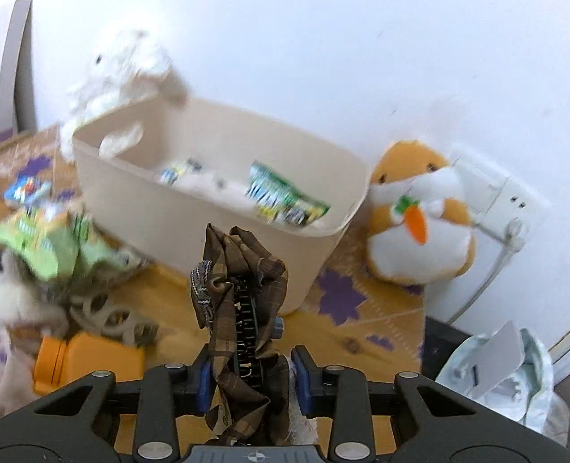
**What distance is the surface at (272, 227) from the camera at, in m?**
0.239m

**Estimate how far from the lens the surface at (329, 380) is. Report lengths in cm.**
9.3cm

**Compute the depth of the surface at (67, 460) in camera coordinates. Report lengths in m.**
0.040m

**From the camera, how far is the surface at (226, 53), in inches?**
16.2in

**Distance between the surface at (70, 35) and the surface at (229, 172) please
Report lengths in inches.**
16.5in

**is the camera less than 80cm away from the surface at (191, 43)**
yes

